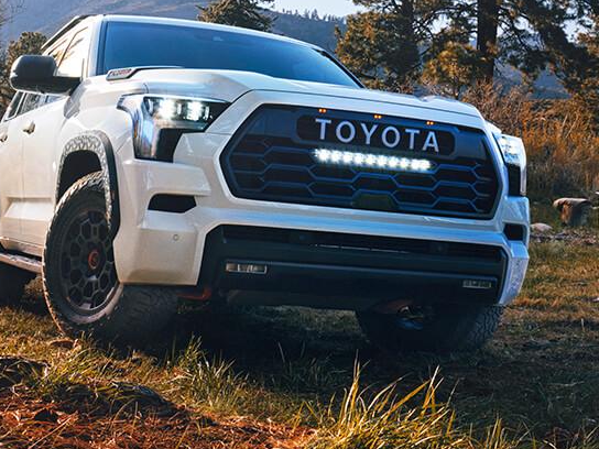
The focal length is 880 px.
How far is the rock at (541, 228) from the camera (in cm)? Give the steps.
Opposite edges: (530, 228), (552, 228)
True size ≈ 29.2 cm
Apparent size = 552 - 530 = 22 px
Distance from the camera = focal length · true size / apparent size = 880 · 29.2 / 22 = 1168.0 cm
